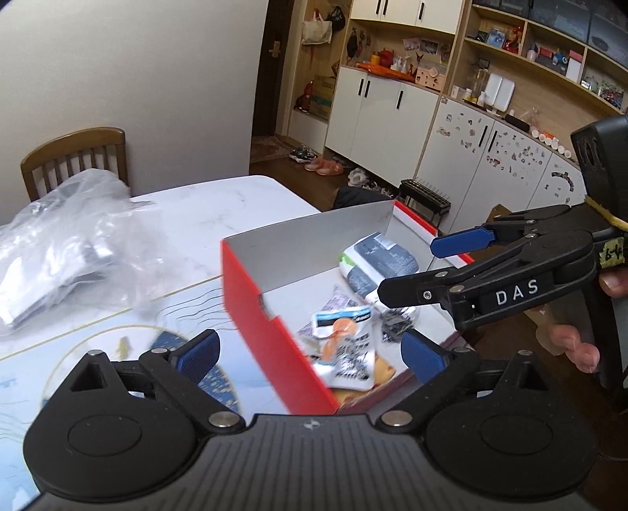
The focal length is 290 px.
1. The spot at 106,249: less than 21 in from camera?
Yes.
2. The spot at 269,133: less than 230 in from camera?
Yes.
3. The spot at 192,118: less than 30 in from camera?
No.
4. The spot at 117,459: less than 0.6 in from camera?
No.
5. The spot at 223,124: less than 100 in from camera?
Yes.
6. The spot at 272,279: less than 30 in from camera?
Yes.
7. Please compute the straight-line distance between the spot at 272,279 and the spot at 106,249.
8.6 in.
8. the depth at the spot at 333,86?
91.2 in.
